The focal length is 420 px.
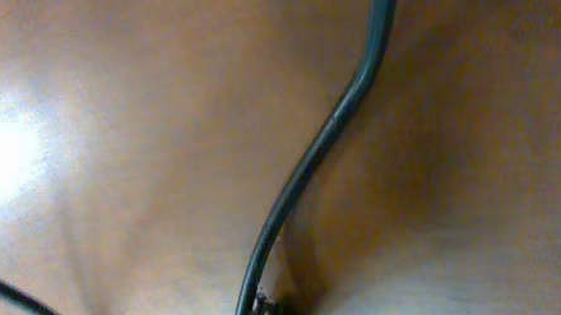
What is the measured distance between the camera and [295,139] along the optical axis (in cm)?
8.5

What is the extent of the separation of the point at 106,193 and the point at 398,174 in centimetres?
7.0

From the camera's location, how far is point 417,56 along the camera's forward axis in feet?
0.242

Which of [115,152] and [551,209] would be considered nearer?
[551,209]

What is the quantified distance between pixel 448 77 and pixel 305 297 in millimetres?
57

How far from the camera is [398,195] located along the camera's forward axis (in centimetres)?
8.2

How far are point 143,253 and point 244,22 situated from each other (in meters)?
0.063

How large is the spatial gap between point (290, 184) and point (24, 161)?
71 mm

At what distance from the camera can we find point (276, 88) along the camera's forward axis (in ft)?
0.273

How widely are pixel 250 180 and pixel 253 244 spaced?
0.015 m

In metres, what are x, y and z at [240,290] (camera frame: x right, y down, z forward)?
(-0.010, 0.032, 0.099)

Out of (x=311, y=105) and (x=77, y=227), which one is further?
(x=77, y=227)

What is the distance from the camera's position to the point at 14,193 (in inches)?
4.36

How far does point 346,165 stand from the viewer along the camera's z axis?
0.083 m

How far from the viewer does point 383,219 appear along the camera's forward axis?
8.4 cm

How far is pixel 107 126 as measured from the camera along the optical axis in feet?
0.318

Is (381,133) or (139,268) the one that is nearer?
(381,133)

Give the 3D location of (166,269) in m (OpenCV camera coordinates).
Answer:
(-0.029, 0.029, 0.105)

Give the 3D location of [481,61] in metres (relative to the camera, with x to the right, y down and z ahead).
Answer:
(0.034, -0.016, 0.071)

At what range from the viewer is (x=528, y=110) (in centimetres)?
7.1
